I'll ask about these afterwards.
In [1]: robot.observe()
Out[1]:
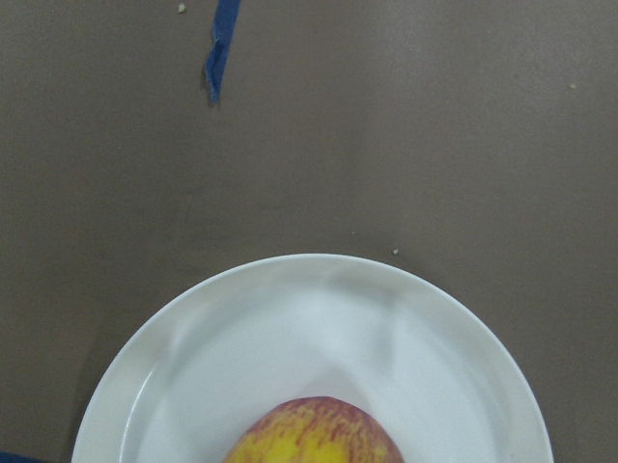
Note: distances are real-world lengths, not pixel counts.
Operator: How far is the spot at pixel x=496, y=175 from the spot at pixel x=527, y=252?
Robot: 3.7 centimeters
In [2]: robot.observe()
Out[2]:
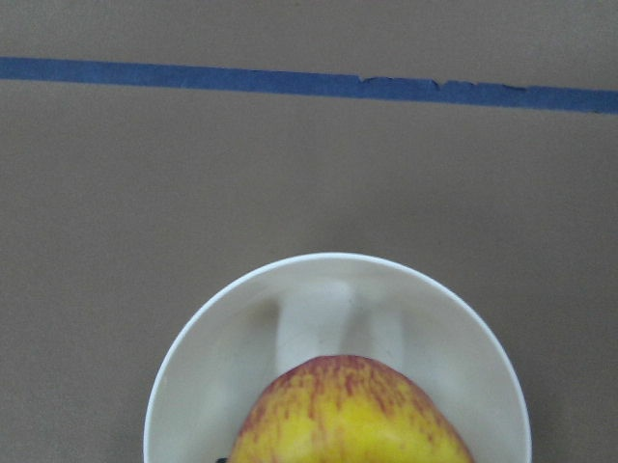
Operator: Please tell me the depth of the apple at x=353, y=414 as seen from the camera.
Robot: 13.1 centimeters
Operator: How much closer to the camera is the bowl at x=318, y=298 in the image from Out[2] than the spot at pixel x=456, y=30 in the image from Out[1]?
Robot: 3.6 centimeters
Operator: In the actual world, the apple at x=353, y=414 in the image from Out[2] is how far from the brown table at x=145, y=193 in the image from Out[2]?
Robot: 12.1 centimeters
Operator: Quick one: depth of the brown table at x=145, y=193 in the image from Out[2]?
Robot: 18.7 centimeters
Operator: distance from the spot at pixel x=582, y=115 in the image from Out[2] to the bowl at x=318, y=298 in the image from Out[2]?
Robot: 13.0 centimeters
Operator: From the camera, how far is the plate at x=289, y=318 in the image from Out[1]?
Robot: 18.6 centimeters
